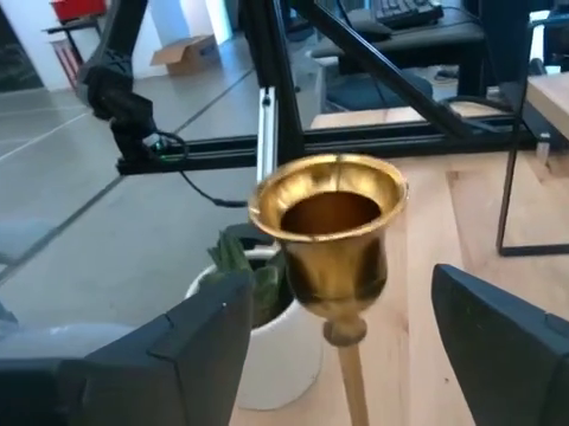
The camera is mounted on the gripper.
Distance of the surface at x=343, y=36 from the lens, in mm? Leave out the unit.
428
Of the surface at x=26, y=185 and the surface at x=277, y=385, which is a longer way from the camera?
surface at x=26, y=185
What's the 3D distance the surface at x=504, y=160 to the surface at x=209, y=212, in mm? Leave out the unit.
1827
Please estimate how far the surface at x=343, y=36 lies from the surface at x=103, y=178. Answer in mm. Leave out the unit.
2768
